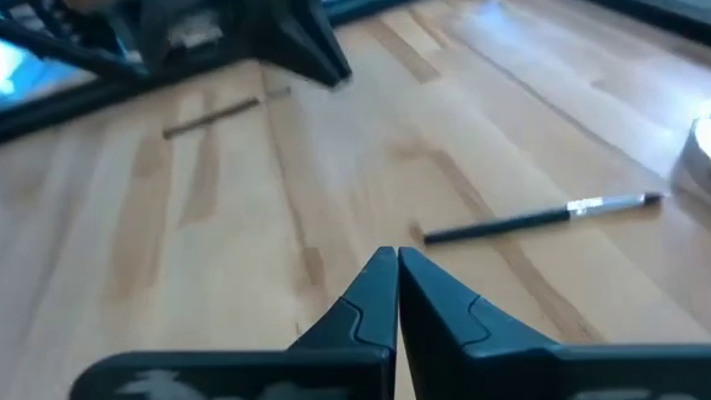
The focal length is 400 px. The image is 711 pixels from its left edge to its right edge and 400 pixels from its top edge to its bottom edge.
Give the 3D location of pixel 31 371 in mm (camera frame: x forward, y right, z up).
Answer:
(242, -194, -103)

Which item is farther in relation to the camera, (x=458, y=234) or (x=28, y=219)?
(x=28, y=219)

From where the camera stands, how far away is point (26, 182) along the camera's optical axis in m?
0.42

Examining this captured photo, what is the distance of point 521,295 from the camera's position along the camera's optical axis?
20.2cm

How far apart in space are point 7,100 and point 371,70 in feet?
1.71

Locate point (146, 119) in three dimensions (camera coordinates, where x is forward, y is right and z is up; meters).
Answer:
(0.455, -0.236, 0.091)

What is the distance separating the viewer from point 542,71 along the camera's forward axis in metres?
0.34

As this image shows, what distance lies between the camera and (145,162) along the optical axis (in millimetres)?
387

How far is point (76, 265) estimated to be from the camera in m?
0.30

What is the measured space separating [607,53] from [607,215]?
191 mm

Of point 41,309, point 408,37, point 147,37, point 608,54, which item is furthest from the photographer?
point 408,37

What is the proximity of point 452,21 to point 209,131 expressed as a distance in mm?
295

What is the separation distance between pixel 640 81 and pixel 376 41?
0.27 meters

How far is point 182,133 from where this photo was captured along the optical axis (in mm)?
413

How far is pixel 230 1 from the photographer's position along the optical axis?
0.809ft

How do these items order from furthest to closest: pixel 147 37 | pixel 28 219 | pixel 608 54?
pixel 28 219, pixel 608 54, pixel 147 37

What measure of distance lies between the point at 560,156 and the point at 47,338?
1.163ft

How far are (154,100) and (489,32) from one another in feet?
1.30

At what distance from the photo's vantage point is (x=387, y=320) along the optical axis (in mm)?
66

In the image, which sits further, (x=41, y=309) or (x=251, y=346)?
(x=41, y=309)

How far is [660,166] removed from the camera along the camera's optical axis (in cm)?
23.9

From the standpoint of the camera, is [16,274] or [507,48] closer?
[16,274]

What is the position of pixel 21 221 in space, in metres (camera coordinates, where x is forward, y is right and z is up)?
(0.364, -0.301, -0.019)
